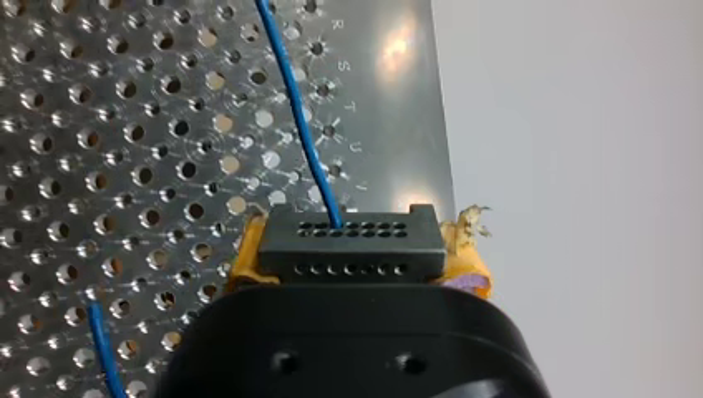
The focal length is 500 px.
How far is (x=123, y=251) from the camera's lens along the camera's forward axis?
0.771 feet

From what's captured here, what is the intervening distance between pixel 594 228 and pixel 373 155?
137 mm

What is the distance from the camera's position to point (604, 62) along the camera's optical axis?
11.08 inches

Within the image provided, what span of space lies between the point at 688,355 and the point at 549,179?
0.480 ft

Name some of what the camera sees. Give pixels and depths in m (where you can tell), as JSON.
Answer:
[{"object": "blue cable", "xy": [302, 125]}, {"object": "perforated table", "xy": [125, 125], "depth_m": 0.232}, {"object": "black connector", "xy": [349, 237], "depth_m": 0.113}]

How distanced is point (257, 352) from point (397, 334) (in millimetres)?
21

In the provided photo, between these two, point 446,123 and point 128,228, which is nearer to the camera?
point 128,228

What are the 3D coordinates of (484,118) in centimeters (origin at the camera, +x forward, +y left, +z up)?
(27.0, -7.3, 4.7)

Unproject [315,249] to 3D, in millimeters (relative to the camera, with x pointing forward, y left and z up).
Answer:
(110, 8, -10)

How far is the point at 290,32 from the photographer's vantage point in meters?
0.245

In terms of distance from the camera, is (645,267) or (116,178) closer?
(116,178)

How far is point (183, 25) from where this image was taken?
9.24 inches

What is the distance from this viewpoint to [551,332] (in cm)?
28.7

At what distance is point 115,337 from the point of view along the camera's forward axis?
237mm

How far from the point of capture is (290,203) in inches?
9.80

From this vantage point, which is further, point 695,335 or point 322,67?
point 695,335

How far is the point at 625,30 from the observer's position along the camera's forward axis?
283mm

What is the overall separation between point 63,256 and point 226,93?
0.349 ft
